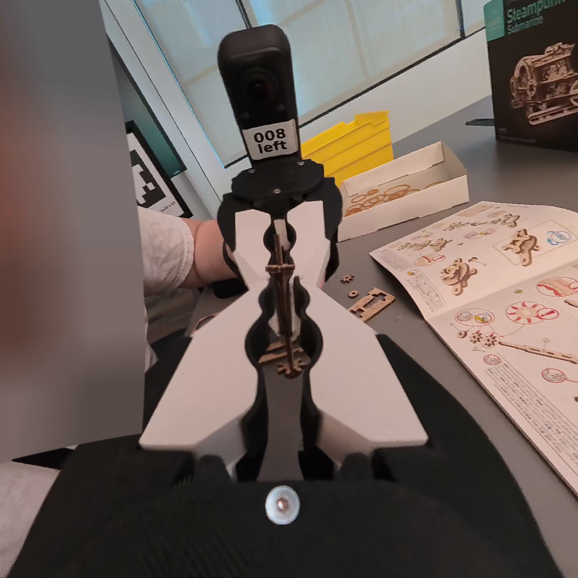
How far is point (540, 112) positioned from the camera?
1.203 feet

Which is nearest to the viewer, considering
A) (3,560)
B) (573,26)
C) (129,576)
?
(129,576)

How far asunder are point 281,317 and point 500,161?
1.418ft

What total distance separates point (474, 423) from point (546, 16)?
0.453 metres

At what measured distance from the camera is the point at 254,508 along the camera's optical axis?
4.8 cm

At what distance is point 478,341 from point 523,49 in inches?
14.90

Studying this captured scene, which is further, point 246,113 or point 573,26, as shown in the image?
point 573,26

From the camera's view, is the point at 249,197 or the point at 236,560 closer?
the point at 236,560

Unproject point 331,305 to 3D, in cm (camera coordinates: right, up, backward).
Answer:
(1.6, -0.7, -10.9)

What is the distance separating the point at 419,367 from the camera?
3.25 inches

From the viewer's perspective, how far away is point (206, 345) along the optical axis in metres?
0.090

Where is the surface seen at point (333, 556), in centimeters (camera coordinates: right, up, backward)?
(0.7, -4.1, -4.2)

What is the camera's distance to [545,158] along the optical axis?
0.360 m

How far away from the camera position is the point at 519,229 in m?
0.249

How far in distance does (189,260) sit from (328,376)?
40.6 centimetres

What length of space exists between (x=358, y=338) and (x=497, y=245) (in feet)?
0.728

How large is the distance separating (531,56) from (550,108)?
0.206ft

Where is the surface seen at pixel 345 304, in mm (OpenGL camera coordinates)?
(58, -18, -300)

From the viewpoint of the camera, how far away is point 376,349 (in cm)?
8.8

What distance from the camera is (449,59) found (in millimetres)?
2506

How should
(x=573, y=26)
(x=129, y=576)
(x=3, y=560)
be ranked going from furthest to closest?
(x=573, y=26), (x=3, y=560), (x=129, y=576)

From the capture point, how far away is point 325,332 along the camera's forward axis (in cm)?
9.5

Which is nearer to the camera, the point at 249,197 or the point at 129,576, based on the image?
the point at 129,576
